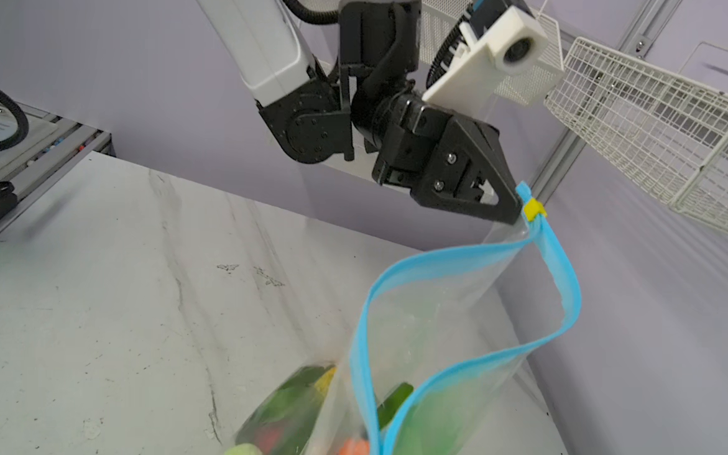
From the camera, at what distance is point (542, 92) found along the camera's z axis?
1.758ft

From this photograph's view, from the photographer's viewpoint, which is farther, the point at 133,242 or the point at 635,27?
the point at 635,27

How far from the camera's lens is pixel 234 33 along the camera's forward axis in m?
0.331

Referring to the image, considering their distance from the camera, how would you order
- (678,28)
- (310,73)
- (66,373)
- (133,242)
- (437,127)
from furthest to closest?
(678,28) → (133,242) → (66,373) → (310,73) → (437,127)

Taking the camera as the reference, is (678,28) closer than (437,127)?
No

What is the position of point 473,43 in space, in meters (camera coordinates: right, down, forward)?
(0.077, -0.119, 0.296)

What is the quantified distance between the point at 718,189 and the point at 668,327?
157mm

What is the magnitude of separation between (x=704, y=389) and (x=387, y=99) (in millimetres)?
429

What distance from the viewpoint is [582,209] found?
67.3cm

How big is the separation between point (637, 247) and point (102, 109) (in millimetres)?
822

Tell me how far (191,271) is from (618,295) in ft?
1.858

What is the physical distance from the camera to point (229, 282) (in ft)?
1.780

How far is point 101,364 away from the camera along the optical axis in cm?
39.7

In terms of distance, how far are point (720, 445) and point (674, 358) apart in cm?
9.1

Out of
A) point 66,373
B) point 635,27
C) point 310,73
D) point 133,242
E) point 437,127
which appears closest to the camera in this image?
point 437,127

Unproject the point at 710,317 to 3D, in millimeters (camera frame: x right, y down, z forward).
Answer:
(375, 92, 435)

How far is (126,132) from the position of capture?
709mm

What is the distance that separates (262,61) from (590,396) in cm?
55.3

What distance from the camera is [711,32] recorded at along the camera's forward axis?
0.537m

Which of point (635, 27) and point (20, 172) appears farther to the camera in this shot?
point (635, 27)

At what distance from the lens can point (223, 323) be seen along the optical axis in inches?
19.16

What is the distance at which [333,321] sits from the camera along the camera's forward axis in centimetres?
55.3

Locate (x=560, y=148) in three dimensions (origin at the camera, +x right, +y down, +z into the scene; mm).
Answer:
(346, -129, 731)
